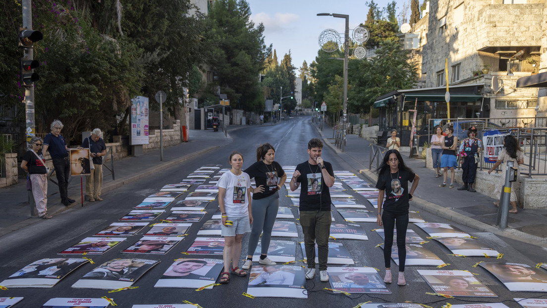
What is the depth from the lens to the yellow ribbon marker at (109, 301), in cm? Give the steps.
Opposite edges: (103, 296), (116, 305)
True size across the line of sight ≈ 17.0 cm
Size in pixels = sqrt((116 - 103)^2 + (305 - 296)^2) = 16 px
Focal length ≈ 390 px
Distance = focal length * true size / size in pixels = 390 * 17.0 / 16 = 414.4 cm
